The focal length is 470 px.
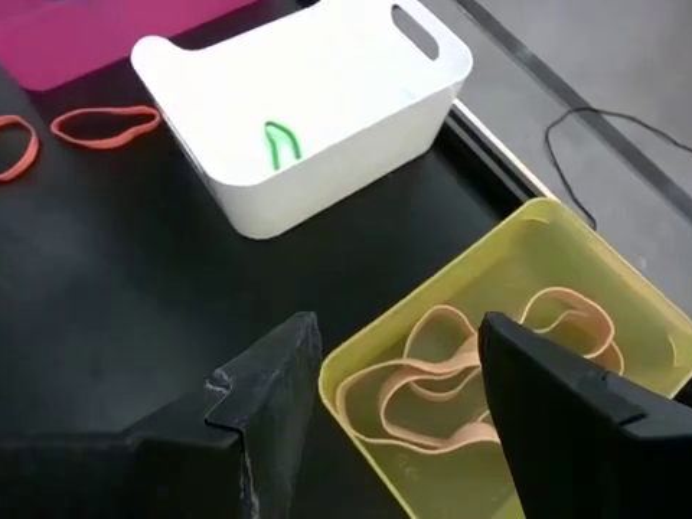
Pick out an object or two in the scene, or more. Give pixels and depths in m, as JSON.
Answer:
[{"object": "yellow-green basket", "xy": [626, 309], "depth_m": 0.275}]

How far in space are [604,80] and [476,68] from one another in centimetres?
46.2

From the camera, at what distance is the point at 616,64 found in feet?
5.38

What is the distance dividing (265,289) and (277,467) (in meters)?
0.25

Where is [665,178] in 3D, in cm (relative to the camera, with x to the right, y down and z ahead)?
(100.5, -25.6, 142.2)

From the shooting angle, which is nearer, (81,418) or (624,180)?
(81,418)

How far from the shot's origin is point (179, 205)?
1.123 ft

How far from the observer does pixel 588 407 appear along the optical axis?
6.5cm

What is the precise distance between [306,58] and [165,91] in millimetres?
128

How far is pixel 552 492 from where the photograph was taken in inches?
2.97

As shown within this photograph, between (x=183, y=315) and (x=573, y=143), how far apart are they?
1.48 m

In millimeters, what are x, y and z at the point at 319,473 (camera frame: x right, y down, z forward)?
(-15, 123, 269)

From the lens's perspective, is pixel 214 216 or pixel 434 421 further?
pixel 214 216

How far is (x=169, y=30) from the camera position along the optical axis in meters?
0.41

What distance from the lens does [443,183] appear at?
0.36 m

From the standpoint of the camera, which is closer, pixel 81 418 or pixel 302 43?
pixel 81 418

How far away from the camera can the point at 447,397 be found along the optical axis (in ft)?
0.90

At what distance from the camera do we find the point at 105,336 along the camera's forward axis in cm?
29.8
